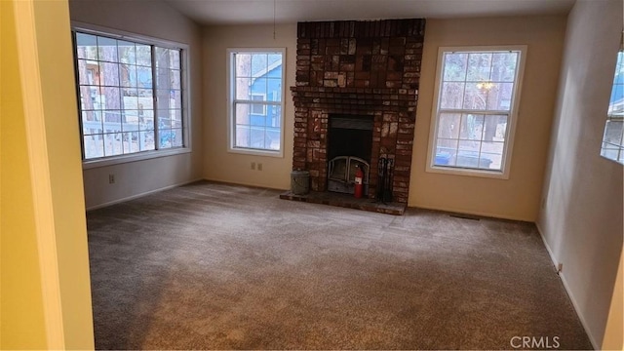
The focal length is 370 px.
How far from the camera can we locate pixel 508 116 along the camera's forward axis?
175 inches

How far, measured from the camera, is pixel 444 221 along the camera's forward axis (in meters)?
4.36

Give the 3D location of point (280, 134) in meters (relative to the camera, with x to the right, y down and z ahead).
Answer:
(-0.48, -0.62, 5.59)

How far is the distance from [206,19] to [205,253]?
12.1 ft

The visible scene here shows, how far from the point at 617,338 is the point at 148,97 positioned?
522 cm

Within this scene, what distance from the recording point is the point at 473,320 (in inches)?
92.3

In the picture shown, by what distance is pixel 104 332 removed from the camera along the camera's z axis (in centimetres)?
210

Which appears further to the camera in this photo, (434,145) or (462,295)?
(434,145)

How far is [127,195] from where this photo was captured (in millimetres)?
4809

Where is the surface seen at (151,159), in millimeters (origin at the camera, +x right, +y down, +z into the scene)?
(-2209, -222, 5125)

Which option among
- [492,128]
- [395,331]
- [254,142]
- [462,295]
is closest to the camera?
[395,331]

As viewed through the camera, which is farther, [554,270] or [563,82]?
[563,82]

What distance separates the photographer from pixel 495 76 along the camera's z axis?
4457 mm

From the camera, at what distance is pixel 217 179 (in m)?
6.09

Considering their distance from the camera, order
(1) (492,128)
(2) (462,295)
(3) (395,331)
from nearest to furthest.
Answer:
(3) (395,331) → (2) (462,295) → (1) (492,128)

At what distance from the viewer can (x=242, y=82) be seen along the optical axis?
5.72 metres

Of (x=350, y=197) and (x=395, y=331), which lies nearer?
(x=395, y=331)

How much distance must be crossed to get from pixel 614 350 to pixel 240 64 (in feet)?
17.6

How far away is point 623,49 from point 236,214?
3694mm

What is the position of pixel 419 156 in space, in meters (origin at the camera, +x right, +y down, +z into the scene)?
(1.40, -0.25, 4.84)

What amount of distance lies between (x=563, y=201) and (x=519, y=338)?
164 cm

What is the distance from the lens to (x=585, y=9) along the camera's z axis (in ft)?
10.7

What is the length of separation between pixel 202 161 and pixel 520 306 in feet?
16.3
